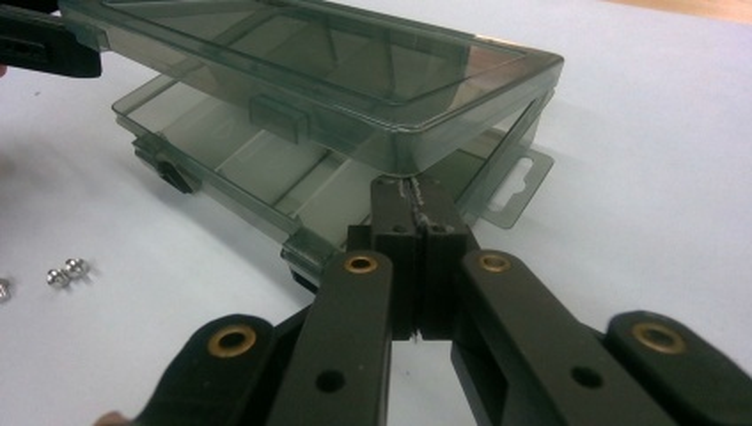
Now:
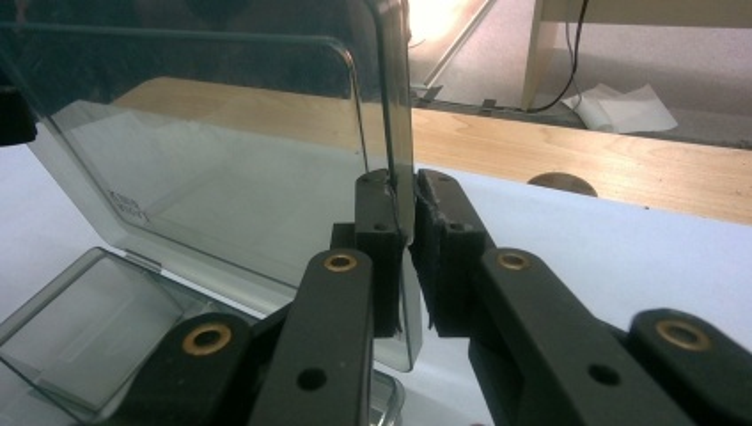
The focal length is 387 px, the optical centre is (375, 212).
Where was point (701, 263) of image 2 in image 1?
out of view
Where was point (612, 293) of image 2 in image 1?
[734, 81]
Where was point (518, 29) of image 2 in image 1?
out of view
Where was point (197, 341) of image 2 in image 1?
on the gripper
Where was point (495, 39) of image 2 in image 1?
out of view
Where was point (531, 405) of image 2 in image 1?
on the gripper
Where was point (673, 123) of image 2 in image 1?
out of view
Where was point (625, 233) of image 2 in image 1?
out of view
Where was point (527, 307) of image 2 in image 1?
on the gripper
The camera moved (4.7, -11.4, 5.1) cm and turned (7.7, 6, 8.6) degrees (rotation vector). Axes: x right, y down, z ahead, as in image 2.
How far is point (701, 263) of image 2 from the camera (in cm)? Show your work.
In image 1: out of view, so can't triangulate
Depth ≈ 20.3 cm
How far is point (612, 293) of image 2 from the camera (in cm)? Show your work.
In image 1: (734, 81)
Lens distortion: small
Without the rotation = (734, 81) rotated by (-7.7, -6, -8.6) degrees = (636, 102)
Parallax in y = 102 - 293 = -191 px
Pixels from centre = 102 - 212 = -110 px
Depth = (focal length * move down - pixels from centre * move ahead) / parallax = (387 * (-11.4) - (-110) * 5.1) / (-191) = (-4411.8 - (-561)) / (-191) = -3850.8 / (-191) = 20.2 cm
